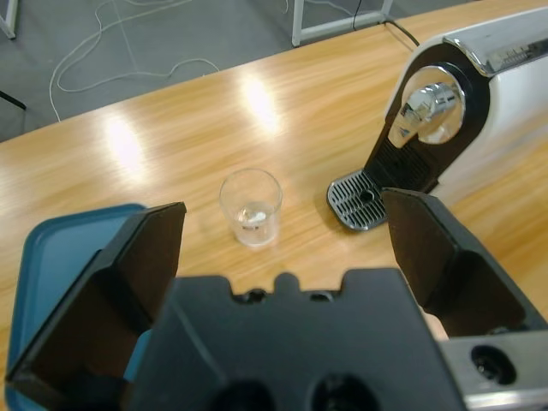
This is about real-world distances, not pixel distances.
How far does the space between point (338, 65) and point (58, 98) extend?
1.731 meters

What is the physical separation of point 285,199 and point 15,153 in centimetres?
44.8

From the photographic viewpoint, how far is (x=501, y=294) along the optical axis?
6.3 cm

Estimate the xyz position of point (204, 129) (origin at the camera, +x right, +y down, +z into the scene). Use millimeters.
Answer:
(-128, -156, 431)

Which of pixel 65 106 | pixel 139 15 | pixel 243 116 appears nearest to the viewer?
pixel 243 116

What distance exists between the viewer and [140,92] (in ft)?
4.847

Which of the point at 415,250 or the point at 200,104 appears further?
the point at 200,104

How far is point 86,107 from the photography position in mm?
1420

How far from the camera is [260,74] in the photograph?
49.1 cm

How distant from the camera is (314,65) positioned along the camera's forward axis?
1.656ft

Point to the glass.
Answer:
[249,209]

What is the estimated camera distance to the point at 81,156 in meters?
0.404

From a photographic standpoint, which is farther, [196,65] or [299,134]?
[196,65]

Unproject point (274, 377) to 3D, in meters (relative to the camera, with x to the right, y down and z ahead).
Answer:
(-0.001, 0.025, 0.041)

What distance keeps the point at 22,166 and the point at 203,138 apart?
28.6 cm

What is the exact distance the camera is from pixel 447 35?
0.195m

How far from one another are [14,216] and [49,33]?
2.271m

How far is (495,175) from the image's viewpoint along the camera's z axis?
35.0 centimetres
